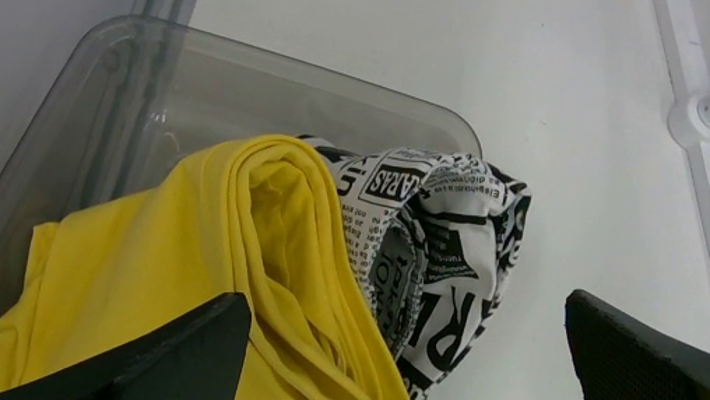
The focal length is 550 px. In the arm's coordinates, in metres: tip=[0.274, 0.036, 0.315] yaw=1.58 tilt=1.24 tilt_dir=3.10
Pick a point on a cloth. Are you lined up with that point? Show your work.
Cloth: pixel (433, 218)
Spot straight below the gripper: (361, 379)
Offset right in the image ≈ 0.038 m
Offset up in the image ≈ 0.089 m
Image right, in the arm's axes = (cos(yaw), sin(yaw)) = (cos(1.58), sin(1.58)) = (-0.009, 1.000)
Image up, in the arm's axes = (-sin(yaw), cos(yaw)) = (-1.000, -0.009)
Move = offset right · image right + offset up · image up = 0.038 · (-0.009, 1.000) + 0.089 · (-1.000, -0.009) = (-0.089, 0.037) m
New position = tip + move = (0.274, 0.036) + (-0.089, 0.037) = (0.185, 0.073) m
Length of the move = √((-0.089)² + 0.037²) = 0.096 m
Lined up (within 0.02 m)? 0.096 ≥ 0.02, so no
